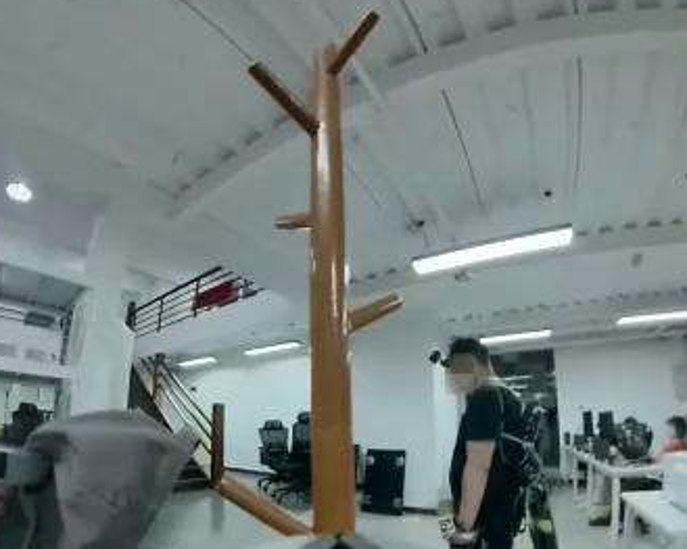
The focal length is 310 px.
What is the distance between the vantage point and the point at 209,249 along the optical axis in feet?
8.180

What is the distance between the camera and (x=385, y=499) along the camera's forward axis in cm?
333.2

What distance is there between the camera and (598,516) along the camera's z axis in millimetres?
2093

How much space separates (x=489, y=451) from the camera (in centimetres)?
94.5

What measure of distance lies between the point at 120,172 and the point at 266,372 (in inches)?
149.29

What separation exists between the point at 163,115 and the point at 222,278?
3.917m

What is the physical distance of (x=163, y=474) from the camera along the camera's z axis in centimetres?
18.2

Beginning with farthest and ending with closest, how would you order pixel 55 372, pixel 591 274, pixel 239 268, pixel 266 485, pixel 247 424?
pixel 247 424
pixel 266 485
pixel 591 274
pixel 239 268
pixel 55 372

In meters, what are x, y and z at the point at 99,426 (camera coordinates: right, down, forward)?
(-0.190, 0.103, 0.185)

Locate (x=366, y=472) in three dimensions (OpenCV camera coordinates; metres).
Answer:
(0.320, 2.624, 3.634)

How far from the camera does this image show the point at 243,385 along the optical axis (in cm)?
504.6

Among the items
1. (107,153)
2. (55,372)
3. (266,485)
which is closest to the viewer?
(55,372)

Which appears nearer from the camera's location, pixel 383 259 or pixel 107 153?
pixel 107 153

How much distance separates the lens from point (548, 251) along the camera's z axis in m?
2.673

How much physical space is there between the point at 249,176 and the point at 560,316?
417.2 centimetres

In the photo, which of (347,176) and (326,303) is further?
(347,176)

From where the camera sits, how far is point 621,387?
366.5 centimetres

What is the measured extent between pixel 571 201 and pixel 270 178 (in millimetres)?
2181

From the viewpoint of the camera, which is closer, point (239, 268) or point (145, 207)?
point (145, 207)

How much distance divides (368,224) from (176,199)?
58.12 inches

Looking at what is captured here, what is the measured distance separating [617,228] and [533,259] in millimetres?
819

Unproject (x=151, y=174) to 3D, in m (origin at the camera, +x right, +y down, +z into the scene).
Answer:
(-1.282, -0.746, 2.039)

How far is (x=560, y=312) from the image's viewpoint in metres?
3.888
